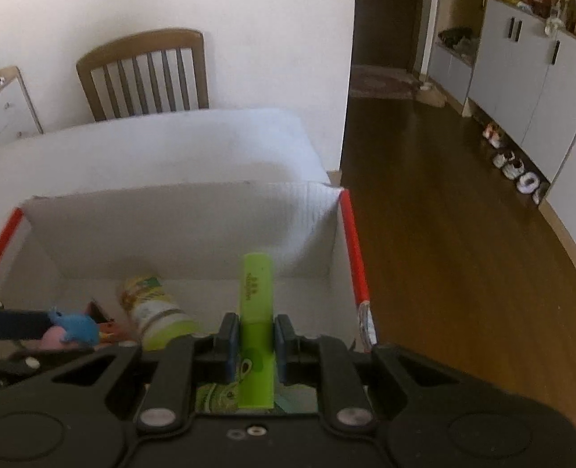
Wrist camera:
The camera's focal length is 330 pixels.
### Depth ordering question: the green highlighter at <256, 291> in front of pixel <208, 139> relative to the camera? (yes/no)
yes

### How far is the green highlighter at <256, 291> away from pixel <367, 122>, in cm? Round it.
Roughly 204 centimetres in a straight line.

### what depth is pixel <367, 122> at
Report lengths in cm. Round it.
Approximately 198 centimetres.

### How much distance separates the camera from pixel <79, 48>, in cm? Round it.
It's roughly 88 centimetres from the lens.

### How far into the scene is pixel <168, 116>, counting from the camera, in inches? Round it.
Pixel <168, 116> sits about 20 inches away.

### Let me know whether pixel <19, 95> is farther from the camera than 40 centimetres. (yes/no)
yes

